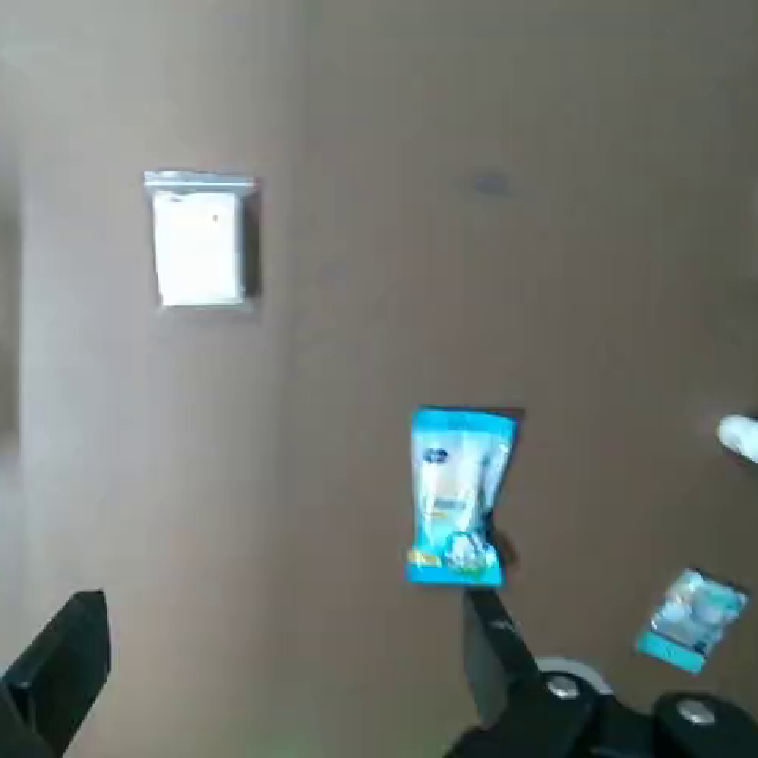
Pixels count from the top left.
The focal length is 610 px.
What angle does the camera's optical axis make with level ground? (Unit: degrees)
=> 78
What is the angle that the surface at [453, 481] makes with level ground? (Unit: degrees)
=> 9
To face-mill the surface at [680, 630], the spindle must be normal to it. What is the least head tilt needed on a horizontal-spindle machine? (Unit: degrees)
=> 84
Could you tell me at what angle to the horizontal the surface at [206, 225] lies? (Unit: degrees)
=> 4
